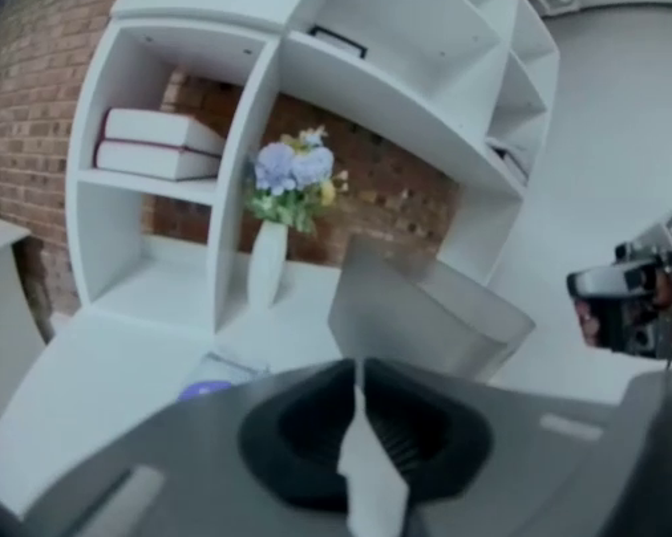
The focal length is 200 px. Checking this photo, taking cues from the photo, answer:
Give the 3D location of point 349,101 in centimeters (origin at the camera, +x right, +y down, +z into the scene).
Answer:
(2.1, -34.9, 34.1)

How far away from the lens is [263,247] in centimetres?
39.7

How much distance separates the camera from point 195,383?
23.1cm

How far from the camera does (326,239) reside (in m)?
0.650

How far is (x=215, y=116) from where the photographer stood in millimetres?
412

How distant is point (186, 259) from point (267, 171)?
375 mm

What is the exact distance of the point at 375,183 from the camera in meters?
0.604

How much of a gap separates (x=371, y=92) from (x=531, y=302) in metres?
0.641

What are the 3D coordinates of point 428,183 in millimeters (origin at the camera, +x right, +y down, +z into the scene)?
(333, -314, 646)

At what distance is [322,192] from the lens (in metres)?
0.410

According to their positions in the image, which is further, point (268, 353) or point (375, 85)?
point (268, 353)

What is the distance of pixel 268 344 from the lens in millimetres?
378

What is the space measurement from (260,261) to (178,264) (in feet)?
0.912

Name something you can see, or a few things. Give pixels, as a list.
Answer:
- shelves (371, 47)

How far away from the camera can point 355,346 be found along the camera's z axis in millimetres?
360

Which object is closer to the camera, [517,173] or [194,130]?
[194,130]

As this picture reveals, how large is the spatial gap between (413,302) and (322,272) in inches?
15.77

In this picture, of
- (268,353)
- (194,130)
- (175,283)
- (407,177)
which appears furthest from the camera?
(407,177)
